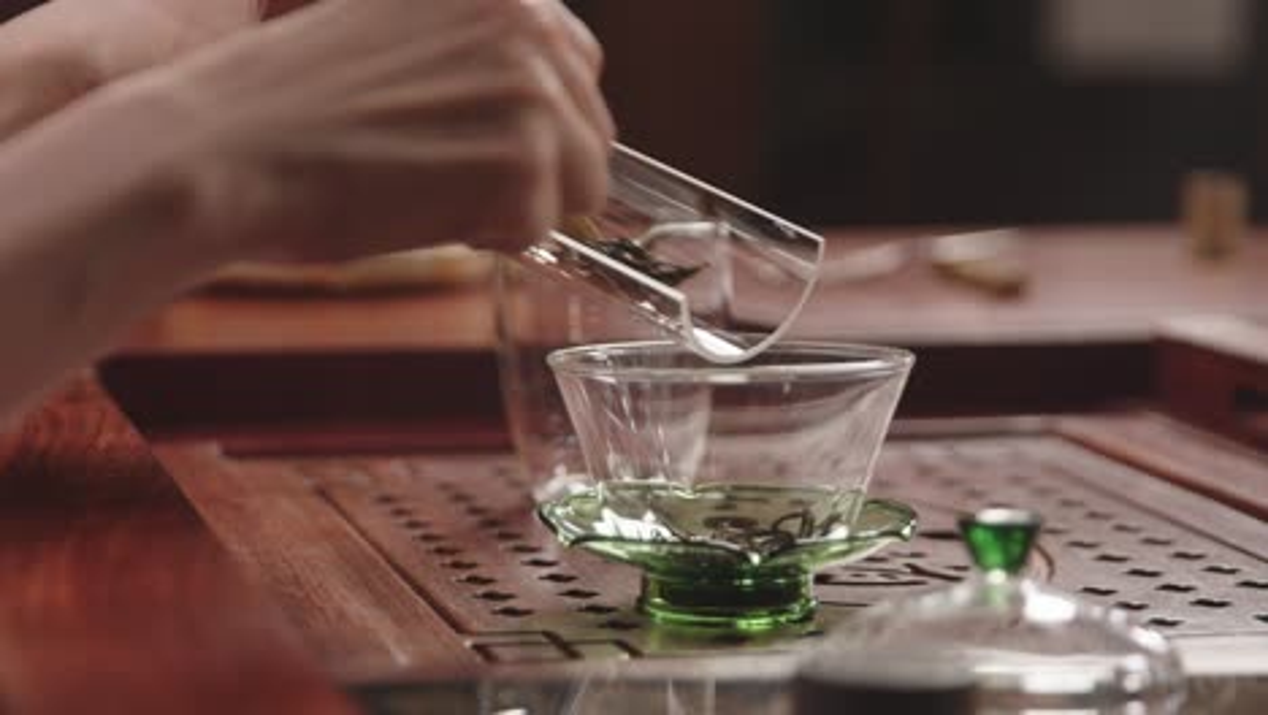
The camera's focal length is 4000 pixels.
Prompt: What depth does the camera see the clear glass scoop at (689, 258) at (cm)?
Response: 118.0 centimetres

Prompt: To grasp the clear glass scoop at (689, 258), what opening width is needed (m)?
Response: 0.043 metres

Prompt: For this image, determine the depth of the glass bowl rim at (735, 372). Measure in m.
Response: 1.089 metres

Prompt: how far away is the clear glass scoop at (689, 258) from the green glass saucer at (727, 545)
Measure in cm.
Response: 14.8 centimetres

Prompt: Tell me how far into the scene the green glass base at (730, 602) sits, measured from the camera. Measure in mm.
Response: 1062 millimetres

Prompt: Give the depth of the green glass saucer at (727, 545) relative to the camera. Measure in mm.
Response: 1055 millimetres

